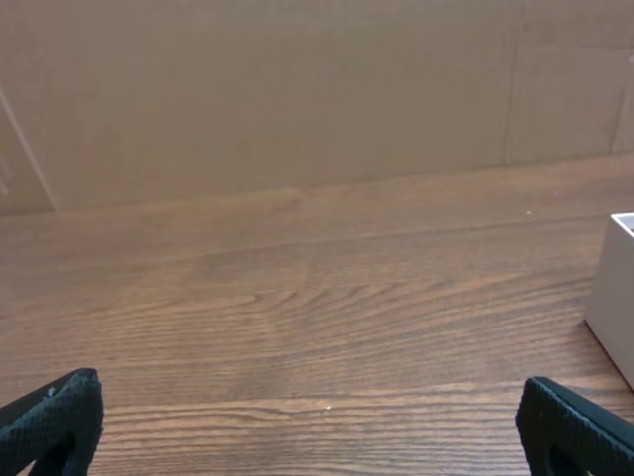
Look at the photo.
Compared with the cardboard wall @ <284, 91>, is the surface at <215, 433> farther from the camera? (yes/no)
No.
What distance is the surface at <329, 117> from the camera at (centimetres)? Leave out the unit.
57.1
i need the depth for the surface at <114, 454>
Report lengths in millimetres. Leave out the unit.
275
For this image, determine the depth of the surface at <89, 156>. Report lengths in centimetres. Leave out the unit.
60.4
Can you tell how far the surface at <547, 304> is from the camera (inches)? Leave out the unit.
13.8
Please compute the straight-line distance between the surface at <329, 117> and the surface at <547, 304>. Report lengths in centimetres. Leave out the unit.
35.3
